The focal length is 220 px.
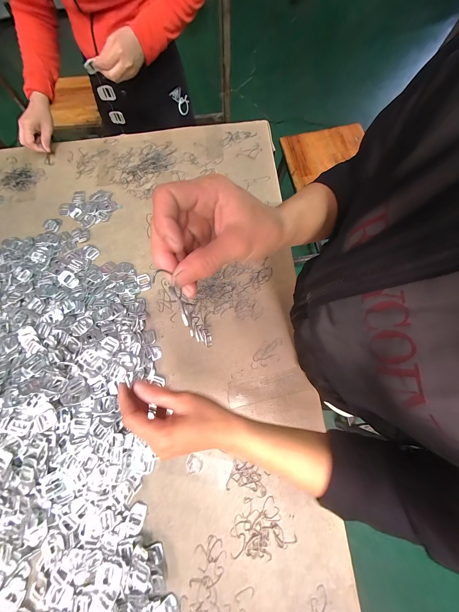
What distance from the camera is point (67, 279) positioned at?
1.575 feet

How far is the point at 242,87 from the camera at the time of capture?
6.603 feet

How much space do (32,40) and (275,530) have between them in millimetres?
1161

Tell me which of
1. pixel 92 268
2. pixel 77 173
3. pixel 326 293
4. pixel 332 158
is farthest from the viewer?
pixel 332 158

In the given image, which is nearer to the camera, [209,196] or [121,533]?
[209,196]

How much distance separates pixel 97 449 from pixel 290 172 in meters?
0.972

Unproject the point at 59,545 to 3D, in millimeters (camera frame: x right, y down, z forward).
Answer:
(-295, 411, 371)

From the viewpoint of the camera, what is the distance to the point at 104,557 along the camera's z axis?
36.6 centimetres

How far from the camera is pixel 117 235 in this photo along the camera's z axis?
0.537 m

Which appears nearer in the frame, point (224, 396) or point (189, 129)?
point (224, 396)

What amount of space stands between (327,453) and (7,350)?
1.898 feet

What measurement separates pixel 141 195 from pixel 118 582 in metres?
0.769

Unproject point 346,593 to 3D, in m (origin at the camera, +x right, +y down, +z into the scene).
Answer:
(0.186, 0.462, 0.373)

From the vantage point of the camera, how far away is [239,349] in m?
0.469

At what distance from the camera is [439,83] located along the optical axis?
17.5 cm

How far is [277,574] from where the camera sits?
0.376m

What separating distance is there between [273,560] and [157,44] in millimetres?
1088

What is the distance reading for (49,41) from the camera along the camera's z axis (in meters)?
0.534

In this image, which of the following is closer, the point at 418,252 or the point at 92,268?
the point at 418,252

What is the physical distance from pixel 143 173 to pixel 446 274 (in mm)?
664

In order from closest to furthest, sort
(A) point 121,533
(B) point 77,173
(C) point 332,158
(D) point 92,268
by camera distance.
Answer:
1. (A) point 121,533
2. (D) point 92,268
3. (B) point 77,173
4. (C) point 332,158

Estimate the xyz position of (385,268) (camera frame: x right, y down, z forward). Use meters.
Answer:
(0.117, -0.029, 0.176)

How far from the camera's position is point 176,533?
39.1 cm
